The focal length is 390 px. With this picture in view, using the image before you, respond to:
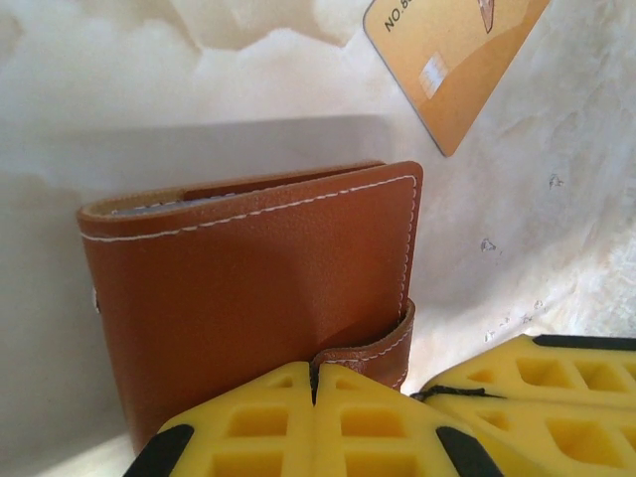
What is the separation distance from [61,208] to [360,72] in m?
0.071

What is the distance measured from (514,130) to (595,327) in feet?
0.777

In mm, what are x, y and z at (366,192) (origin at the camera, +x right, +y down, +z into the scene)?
(12, -11, 84)

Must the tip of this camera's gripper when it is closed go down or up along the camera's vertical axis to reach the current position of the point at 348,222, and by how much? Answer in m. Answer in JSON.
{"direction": "up", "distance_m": 0.038}

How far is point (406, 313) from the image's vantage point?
11.0cm

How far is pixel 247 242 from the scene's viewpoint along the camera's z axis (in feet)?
0.231

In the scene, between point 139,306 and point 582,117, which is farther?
point 582,117

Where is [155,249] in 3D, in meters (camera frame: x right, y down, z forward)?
(-0.025, 0.001, 0.061)

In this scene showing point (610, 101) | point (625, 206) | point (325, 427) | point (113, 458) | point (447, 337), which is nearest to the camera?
point (325, 427)

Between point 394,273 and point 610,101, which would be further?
point 610,101

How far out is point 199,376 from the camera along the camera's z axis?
0.074 meters

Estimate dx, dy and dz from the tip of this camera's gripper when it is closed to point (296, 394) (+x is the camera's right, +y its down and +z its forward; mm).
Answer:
(-4, -5, -20)

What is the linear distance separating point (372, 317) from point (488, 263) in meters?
0.087

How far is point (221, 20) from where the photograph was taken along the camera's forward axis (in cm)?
7.2

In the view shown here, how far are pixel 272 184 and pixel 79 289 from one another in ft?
0.142

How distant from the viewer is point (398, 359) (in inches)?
4.13

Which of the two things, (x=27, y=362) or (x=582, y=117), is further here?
(x=582, y=117)

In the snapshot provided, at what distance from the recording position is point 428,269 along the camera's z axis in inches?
5.45

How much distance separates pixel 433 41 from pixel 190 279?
0.295 ft

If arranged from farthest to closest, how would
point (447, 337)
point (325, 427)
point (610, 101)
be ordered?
point (610, 101), point (447, 337), point (325, 427)

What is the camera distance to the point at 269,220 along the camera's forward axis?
0.235ft

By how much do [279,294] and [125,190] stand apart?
3.5 cm

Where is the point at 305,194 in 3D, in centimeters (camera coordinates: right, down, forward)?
(-0.1, -0.9, 7.5)

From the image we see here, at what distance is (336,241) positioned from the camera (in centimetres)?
8.4

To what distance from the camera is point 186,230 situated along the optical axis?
0.207 ft

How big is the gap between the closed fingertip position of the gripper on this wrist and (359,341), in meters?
0.016

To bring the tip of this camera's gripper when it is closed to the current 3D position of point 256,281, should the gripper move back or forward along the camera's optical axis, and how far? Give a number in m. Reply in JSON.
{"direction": "back", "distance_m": 0.019}
